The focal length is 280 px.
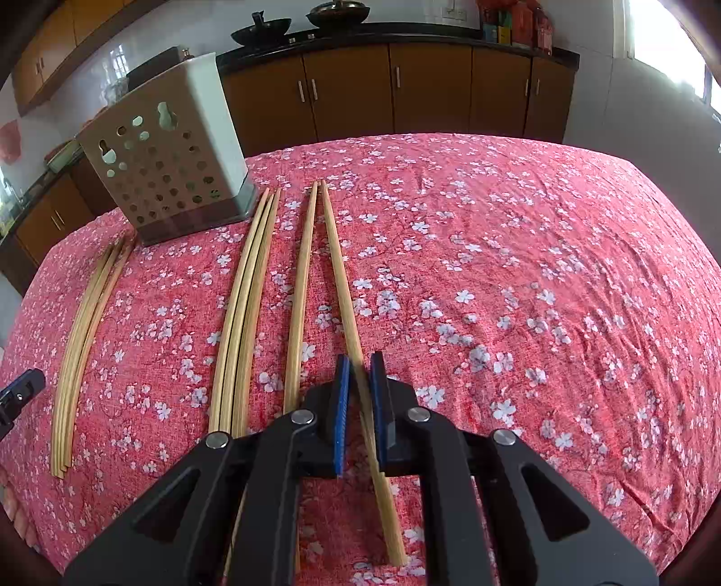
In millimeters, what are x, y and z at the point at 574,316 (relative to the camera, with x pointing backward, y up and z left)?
(-134, -14, -132)

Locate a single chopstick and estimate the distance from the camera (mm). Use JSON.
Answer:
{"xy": [343, 289], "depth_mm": 159}

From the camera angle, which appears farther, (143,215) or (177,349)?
(143,215)

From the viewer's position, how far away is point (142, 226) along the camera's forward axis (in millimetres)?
205

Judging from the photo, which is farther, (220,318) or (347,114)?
(347,114)

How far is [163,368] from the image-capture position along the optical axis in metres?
0.14

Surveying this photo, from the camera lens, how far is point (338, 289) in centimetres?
16.0

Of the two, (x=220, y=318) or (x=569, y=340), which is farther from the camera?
(x=220, y=318)

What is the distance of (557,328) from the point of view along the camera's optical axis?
131 mm

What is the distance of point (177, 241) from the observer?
0.715 feet

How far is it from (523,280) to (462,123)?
1451 millimetres

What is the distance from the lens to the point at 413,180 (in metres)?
0.23

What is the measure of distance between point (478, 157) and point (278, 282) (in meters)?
0.25

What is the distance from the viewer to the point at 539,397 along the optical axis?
110 millimetres

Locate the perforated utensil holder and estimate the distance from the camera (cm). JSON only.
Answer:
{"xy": [167, 167], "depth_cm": 16.5}

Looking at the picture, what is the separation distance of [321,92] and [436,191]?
46.04 inches

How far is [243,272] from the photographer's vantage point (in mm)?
174

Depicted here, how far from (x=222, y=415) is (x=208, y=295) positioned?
8.8 cm

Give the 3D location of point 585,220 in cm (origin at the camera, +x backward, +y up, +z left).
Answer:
(-19.2, 6.9, -21.3)
